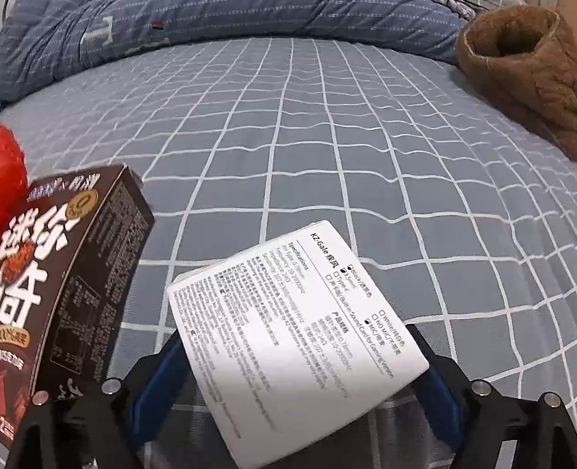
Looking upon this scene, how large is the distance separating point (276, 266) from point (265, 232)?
64 millimetres

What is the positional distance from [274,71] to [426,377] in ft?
1.429

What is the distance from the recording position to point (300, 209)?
172 mm

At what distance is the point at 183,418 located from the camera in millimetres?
96

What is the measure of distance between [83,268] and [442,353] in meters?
0.171

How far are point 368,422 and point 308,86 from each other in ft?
1.189

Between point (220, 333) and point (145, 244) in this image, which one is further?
point (145, 244)

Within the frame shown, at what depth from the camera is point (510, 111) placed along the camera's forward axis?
1.115 ft

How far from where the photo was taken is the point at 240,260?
0.328 ft

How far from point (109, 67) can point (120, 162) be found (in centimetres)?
60.0

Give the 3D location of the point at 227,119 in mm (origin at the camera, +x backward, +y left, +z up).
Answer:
(-263, 62, 116)

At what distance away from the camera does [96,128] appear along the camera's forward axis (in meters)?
0.283

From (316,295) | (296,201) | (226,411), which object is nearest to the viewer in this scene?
(226,411)

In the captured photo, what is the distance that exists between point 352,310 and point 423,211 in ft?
0.395

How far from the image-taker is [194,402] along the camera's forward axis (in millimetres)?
101

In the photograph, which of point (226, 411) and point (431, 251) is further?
point (431, 251)

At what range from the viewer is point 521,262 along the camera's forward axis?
5.91 inches

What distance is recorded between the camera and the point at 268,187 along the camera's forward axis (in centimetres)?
18.6

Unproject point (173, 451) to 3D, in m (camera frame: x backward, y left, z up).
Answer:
(-0.085, 0.050, -0.090)

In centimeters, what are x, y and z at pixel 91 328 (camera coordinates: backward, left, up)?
(-10.0, 9.0, -4.0)

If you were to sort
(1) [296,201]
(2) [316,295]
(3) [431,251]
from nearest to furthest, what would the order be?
1. (2) [316,295]
2. (3) [431,251]
3. (1) [296,201]

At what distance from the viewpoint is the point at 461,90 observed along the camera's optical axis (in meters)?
0.397

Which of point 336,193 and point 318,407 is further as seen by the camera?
point 336,193
